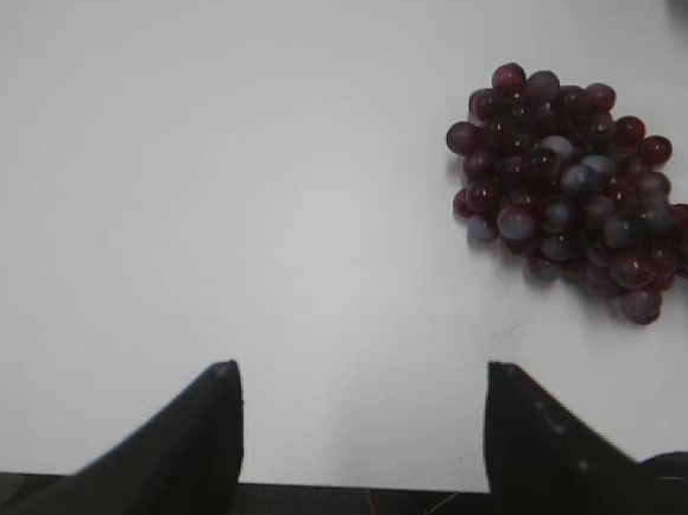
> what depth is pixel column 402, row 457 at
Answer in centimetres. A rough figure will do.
33 cm
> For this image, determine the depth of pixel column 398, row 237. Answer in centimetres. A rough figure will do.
35 cm
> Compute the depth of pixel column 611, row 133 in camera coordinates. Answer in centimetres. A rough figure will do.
32 cm
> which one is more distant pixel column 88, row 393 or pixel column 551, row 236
pixel column 88, row 393
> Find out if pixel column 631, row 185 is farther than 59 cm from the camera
no
